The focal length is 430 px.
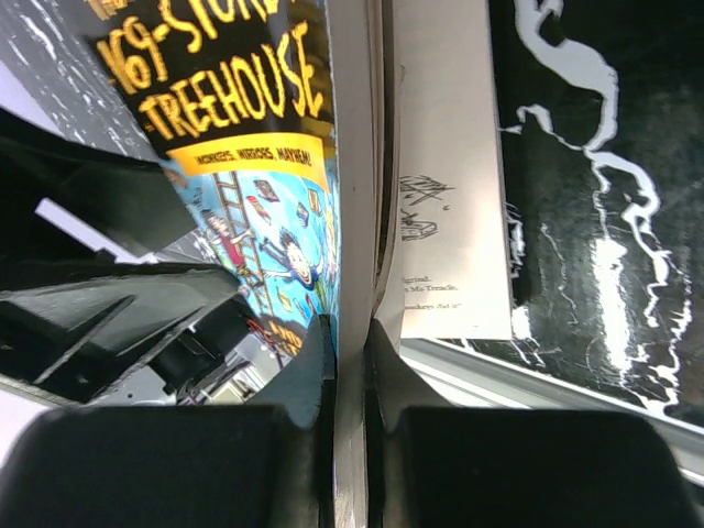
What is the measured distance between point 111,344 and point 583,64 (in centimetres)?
19.5

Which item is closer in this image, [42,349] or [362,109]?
[362,109]

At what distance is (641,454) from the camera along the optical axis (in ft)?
0.103

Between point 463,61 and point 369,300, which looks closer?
point 369,300

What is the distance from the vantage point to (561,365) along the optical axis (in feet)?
0.758

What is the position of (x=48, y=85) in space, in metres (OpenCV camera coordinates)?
(-0.359, -0.214, 0.498)

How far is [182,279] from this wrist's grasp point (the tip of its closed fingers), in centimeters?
6.5

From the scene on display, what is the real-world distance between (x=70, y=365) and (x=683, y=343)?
9.58 inches

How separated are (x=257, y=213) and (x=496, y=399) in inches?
9.10

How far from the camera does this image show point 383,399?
0.079 meters

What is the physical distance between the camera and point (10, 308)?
150 mm

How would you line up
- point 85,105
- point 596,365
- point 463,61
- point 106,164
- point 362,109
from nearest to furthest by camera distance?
point 362,109 < point 463,61 < point 106,164 < point 596,365 < point 85,105

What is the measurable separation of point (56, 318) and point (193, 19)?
0.116m

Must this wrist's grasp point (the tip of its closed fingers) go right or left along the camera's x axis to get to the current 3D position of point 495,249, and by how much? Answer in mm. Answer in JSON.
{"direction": "right", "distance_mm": 61}

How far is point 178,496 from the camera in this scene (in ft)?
0.098

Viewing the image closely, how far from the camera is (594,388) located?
0.227 meters

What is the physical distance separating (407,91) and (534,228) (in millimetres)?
78

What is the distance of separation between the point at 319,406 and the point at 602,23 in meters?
0.123

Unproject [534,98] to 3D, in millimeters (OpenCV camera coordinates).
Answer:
(59, -56, 142)

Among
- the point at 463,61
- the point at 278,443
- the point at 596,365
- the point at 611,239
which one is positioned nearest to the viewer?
the point at 278,443

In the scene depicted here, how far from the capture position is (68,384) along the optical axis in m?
0.166

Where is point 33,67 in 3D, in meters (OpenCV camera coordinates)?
(-0.370, -0.230, 0.488)

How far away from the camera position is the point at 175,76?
0.132 m

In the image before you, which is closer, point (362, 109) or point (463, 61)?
point (362, 109)

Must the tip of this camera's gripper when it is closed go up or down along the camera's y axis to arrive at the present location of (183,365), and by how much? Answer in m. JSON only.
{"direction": "down", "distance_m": 0.101}

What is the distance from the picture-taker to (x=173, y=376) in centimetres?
52.0

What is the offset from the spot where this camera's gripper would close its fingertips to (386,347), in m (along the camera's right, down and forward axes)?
(0.010, 0.001, -0.038)
